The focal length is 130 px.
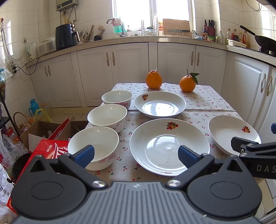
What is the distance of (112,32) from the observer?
55.60 inches

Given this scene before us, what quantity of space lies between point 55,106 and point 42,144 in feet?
4.099

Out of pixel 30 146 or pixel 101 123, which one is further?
pixel 30 146

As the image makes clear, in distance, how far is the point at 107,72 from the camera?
1.250 m

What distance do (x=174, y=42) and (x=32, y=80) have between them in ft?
5.997

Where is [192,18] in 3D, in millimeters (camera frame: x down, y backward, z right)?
(-1322, -1255, 762)

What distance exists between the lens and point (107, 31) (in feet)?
4.593

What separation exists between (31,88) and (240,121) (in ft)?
6.926

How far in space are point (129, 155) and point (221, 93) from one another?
55.83 inches

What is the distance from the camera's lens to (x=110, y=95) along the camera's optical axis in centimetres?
46.9

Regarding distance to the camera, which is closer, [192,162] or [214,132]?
[192,162]

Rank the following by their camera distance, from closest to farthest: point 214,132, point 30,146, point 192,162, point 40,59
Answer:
point 192,162 < point 214,132 < point 30,146 < point 40,59

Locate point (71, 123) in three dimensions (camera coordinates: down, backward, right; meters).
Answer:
(0.054, -0.805, -0.447)

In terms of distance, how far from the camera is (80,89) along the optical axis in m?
1.375

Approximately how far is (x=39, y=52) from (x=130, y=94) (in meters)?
1.644

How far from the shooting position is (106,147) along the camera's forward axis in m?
0.283

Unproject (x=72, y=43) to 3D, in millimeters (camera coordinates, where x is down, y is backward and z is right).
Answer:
(-809, -1136, -724)

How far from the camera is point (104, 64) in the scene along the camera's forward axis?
1.201 metres

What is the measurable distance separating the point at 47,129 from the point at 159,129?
0.992 meters

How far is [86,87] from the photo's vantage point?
1.355 meters

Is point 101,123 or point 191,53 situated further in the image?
point 191,53

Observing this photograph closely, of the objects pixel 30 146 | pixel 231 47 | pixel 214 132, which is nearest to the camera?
pixel 214 132

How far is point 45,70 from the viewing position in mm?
1239
